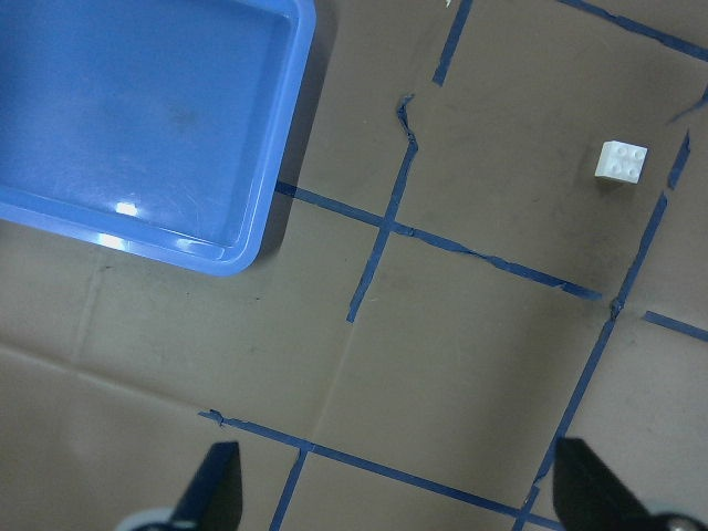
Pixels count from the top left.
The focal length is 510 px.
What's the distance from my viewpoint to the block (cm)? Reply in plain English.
Seen from the camera, the block lies at a depth of 45.3 cm.
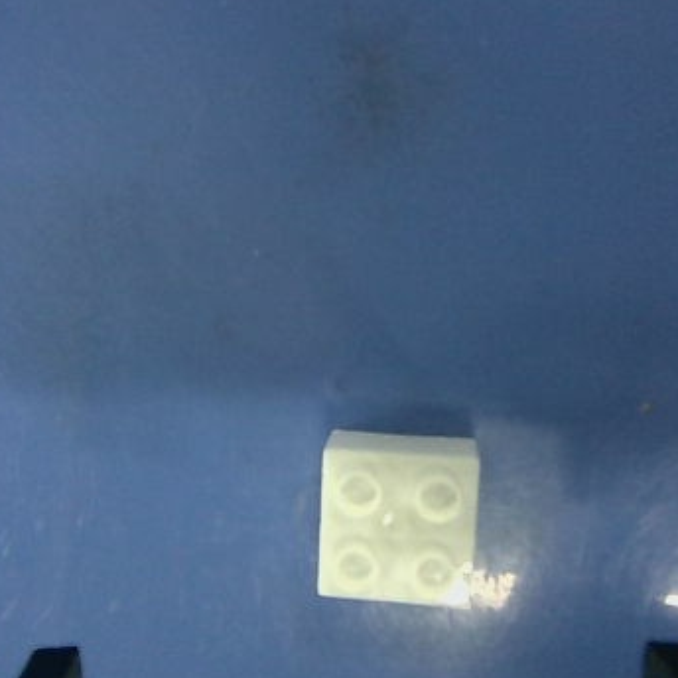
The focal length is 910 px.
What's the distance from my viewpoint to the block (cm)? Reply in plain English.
Seen from the camera, the block lies at a depth of 19.3 cm.
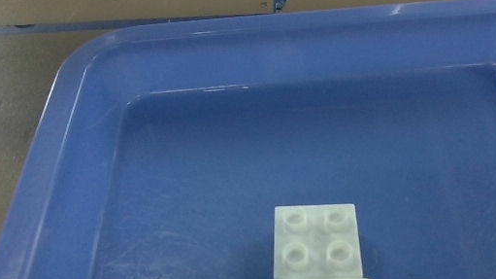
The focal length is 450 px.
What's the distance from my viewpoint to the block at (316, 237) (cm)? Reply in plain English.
Seen from the camera, the block at (316, 237) lies at a depth of 17.1 cm.
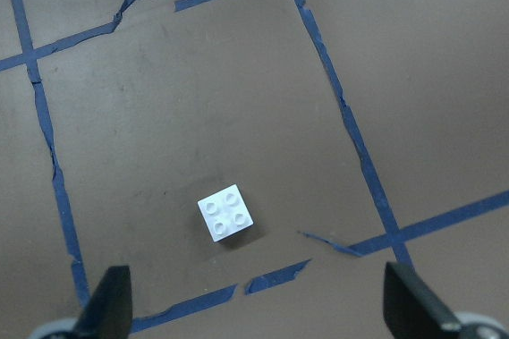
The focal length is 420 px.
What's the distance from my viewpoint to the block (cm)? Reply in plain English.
Seen from the camera, the block lies at a depth of 30.4 cm.
